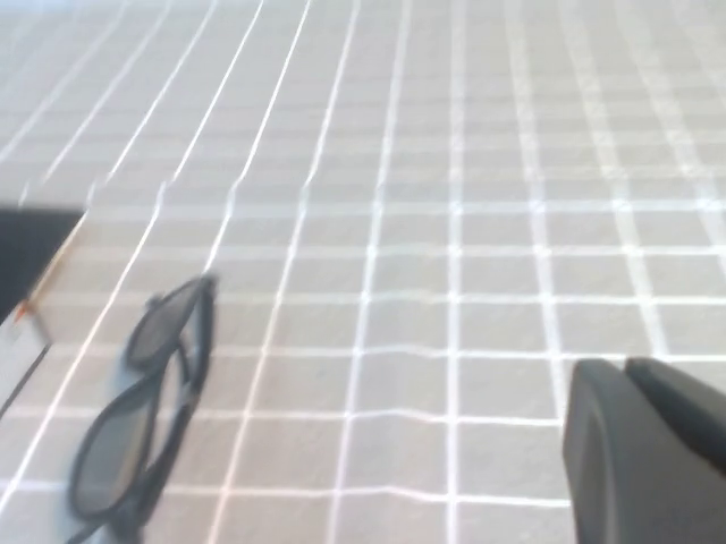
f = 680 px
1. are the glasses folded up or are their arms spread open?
the glasses look folded up.
2. How far apart are the surface at (x=680, y=334) and the point at (x=34, y=243) in real space, point to point?
346 millimeters
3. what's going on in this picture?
a pair of dark glasses lies on a grey surface with a white grid pattern, with part of a black and white object at the left edge and a dark gripper at the lower right.
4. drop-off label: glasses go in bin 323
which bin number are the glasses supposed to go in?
they go in bin 323.
